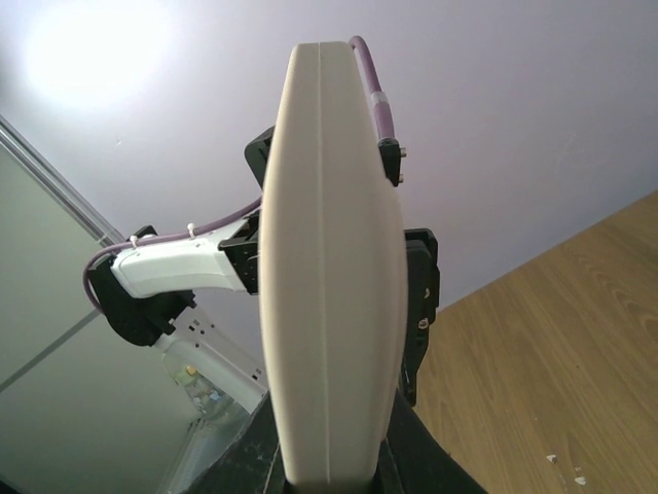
> Next: depth of the spot at column 46, row 412 minus depth of the spot at column 304, row 65. Answer in centimeters. Return JSON.
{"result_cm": 100.2}
> What depth does the camera see the spot at column 77, row 382 at? Answer in centimeters. Return JSON.
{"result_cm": 102.1}
> Guess how far the spot at column 529, row 474 is from the lens. Answer in centimeters. Return JSON.
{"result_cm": 42.5}
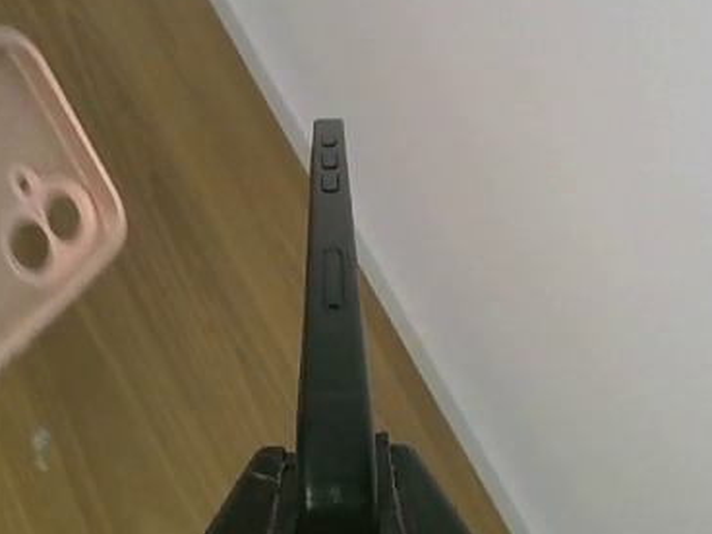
> Next: depth of the spot at column 142, row 89 minus depth of the spot at column 20, row 256. Answer in centimeters. Return JSON.
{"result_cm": 28.5}
> What depth does the camera see the spot at column 347, row 113 at? Answer in centimeters. Return JSON.
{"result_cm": 56.0}
> Guess how far the spot at column 490, row 513 is from the lens. Answer in centimeters. Return JSON.
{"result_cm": 51.5}
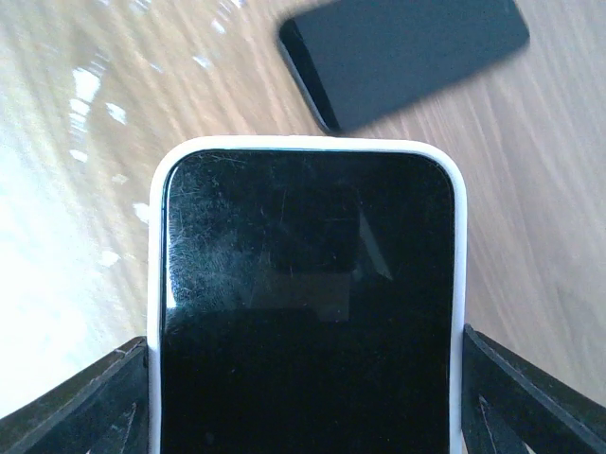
> Next: depth of the spot at column 579, row 117 minus depth of the spot at column 65, row 188. Answer in centimeters. Return JSON.
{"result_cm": 7.1}
> What depth does the camera see the spot at column 258, row 269 at? Answer in centimeters. Return JSON.
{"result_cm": 8.5}
> Guess how far the spot at column 183, row 280 is from the lens. Answer in centimeters. Return JSON.
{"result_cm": 8.4}
